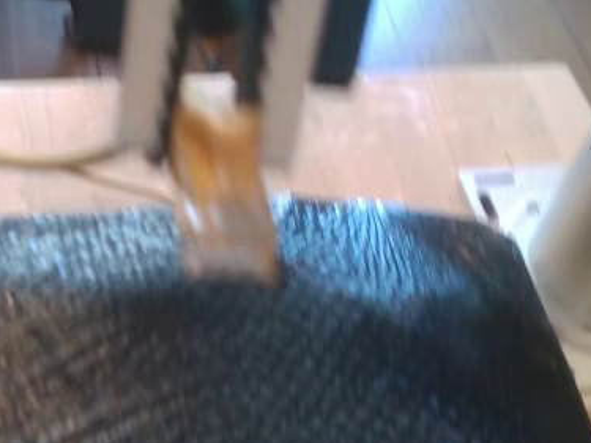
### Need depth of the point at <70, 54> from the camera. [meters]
1.732

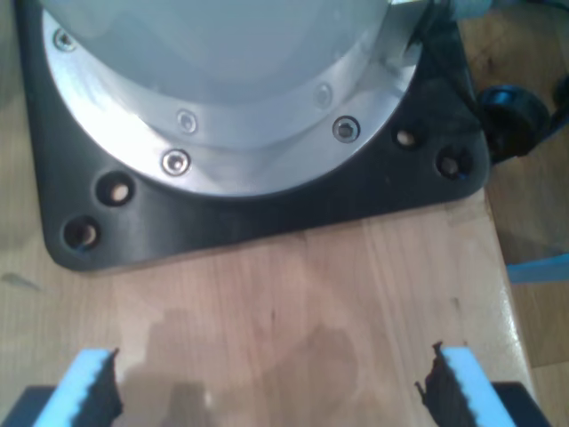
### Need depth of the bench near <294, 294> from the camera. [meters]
0.177

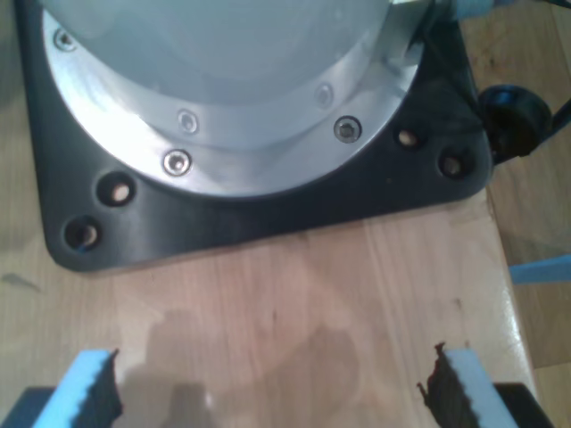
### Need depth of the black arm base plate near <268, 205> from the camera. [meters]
0.165

